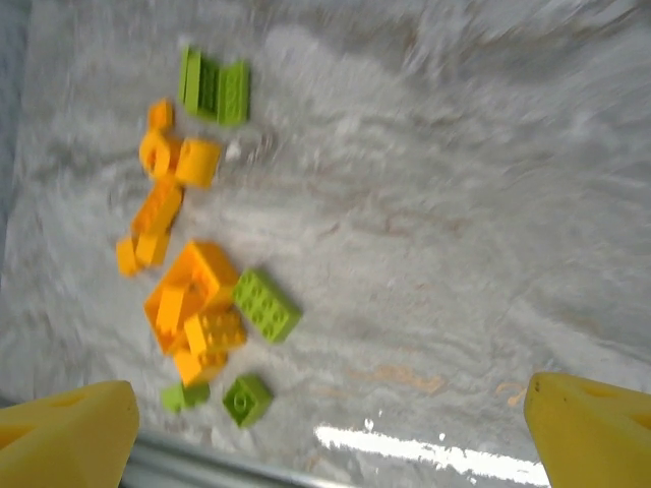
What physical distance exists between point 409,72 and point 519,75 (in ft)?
0.270

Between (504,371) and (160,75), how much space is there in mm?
494

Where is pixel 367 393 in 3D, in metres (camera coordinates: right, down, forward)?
(0.031, 0.114, 0.301)

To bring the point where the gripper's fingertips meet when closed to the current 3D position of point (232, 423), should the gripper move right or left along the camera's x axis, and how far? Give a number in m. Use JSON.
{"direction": "left", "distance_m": 0.089}

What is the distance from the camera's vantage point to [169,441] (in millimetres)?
408

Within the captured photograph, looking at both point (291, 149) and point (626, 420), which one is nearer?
point (626, 420)

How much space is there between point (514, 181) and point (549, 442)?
21.4cm

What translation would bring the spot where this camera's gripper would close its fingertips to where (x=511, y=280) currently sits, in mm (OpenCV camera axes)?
(120, -12, 166)

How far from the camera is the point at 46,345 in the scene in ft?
1.829

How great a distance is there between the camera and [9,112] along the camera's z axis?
0.723 m

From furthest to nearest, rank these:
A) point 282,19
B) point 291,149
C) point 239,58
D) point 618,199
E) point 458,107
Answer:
point 239,58 > point 282,19 > point 291,149 > point 458,107 > point 618,199

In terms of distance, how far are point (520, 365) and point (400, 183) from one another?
5.97 inches

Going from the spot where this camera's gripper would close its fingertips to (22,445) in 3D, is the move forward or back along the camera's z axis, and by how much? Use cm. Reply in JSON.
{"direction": "back", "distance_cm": 3.0}

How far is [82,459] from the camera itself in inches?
2.94

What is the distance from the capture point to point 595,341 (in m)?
0.231

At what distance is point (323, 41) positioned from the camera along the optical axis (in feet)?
1.191

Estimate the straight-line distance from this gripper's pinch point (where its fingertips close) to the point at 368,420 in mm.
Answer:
229

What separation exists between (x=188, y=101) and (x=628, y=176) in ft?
1.240

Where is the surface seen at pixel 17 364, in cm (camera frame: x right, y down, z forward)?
(-46.8, 18.2, 59.5)

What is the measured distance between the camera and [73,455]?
0.236 ft

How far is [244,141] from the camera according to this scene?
1.313ft

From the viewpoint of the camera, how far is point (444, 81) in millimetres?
299

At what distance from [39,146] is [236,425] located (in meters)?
0.580

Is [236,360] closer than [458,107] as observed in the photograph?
No

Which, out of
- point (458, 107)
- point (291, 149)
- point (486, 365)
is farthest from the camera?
point (291, 149)

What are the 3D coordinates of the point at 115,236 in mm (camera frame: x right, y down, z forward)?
(-268, -10, 500)
